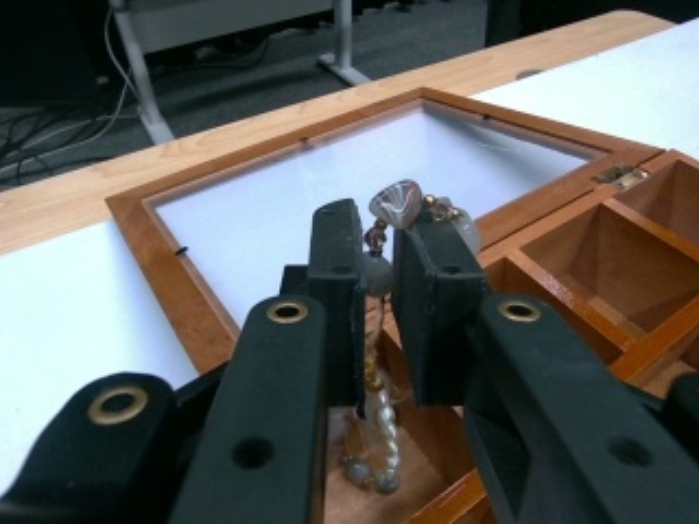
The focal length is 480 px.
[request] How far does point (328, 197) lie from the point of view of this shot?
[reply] Approx. 29.4 cm.
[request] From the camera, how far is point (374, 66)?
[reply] Approx. 192.4 cm.
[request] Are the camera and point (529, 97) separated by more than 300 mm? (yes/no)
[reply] Yes.
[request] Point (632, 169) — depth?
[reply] Approx. 24.3 cm.
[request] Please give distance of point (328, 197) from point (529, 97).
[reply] Approx. 22.1 cm.
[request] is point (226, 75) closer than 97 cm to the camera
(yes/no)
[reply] No.
